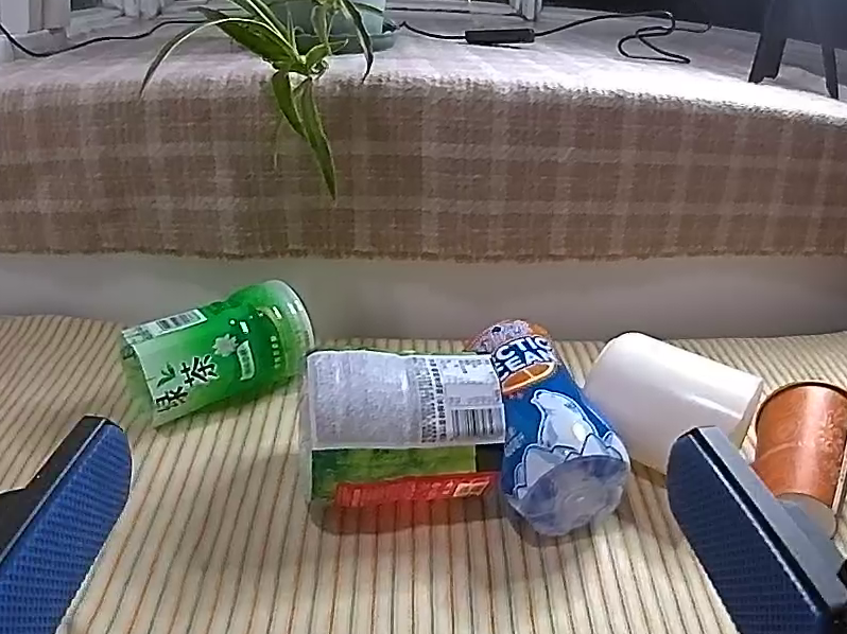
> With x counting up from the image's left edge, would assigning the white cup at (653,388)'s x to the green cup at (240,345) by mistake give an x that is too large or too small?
too large
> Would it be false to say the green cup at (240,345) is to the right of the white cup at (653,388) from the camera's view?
yes
